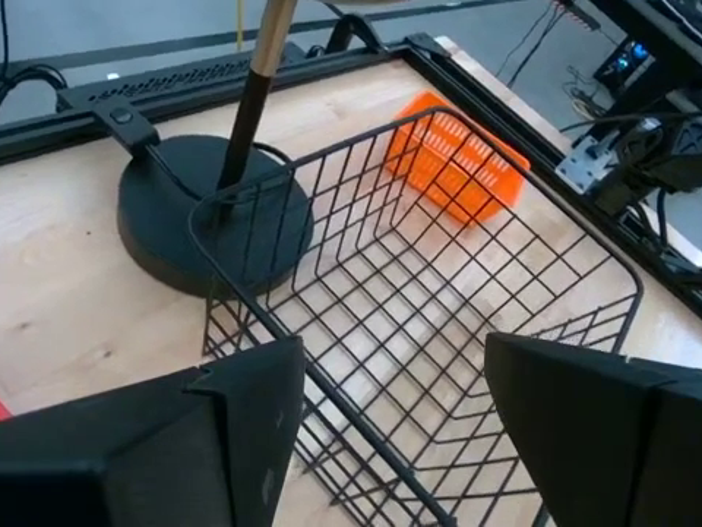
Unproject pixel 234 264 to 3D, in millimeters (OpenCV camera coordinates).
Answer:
(-85, 1, 346)

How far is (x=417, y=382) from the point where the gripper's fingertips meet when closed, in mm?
285

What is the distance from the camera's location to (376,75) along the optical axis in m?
0.65

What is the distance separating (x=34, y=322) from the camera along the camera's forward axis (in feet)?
0.95

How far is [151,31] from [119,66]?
0.981 feet

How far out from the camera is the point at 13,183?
338mm

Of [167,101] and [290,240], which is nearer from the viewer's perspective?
[290,240]

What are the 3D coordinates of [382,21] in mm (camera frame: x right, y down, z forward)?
(198, -1529, 2993)

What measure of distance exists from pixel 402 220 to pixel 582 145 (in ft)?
1.32

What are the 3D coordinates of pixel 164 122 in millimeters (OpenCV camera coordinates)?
(-173, -131, 437)

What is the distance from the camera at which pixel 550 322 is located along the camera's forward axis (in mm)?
494

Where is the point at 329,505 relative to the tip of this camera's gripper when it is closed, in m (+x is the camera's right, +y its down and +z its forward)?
(-0.023, 0.133, 0.187)

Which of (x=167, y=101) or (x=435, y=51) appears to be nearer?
(x=167, y=101)

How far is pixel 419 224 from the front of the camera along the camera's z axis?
49.9 centimetres

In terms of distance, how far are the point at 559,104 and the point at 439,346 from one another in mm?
3228

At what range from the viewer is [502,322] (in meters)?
0.46

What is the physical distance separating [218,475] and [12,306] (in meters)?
0.30

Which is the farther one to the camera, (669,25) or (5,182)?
(669,25)

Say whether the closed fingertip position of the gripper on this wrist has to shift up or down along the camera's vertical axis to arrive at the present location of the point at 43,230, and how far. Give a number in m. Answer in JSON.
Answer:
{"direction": "up", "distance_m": 0.043}

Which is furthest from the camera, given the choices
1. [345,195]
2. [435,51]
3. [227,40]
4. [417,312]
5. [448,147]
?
[227,40]

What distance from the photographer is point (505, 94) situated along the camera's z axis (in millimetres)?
791

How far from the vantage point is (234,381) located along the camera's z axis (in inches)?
2.69

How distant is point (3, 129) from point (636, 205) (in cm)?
73.2

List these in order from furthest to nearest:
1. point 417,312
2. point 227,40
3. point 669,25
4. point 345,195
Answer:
point 227,40 > point 669,25 > point 345,195 > point 417,312

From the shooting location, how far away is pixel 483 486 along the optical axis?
1.145ft

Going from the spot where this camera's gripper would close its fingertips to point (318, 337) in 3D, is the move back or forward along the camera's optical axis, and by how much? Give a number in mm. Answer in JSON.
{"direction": "forward", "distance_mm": 259}

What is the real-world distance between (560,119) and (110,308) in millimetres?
3238
